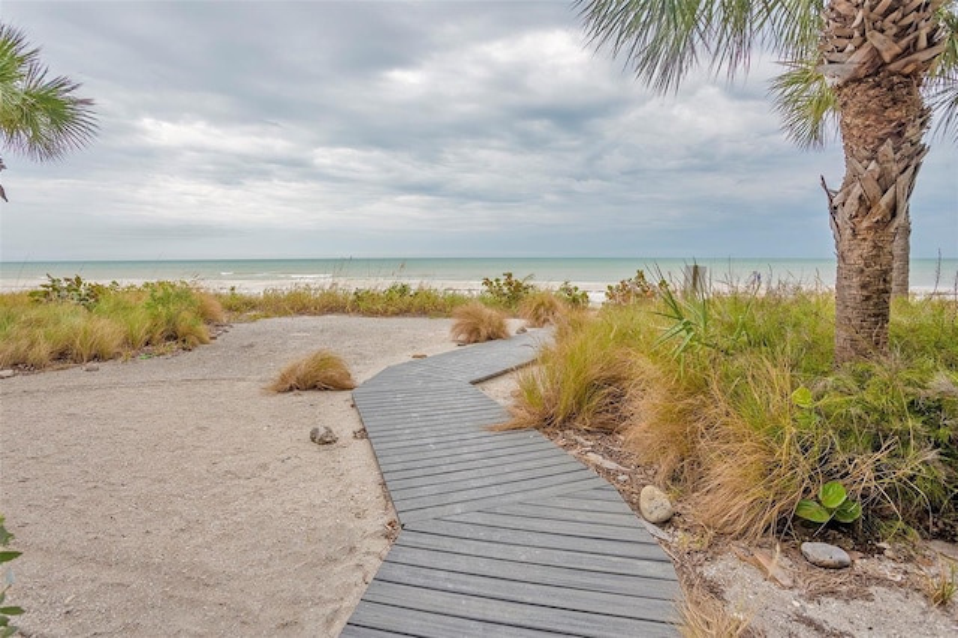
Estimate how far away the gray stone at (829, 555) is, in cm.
207.4
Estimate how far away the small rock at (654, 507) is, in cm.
247.7
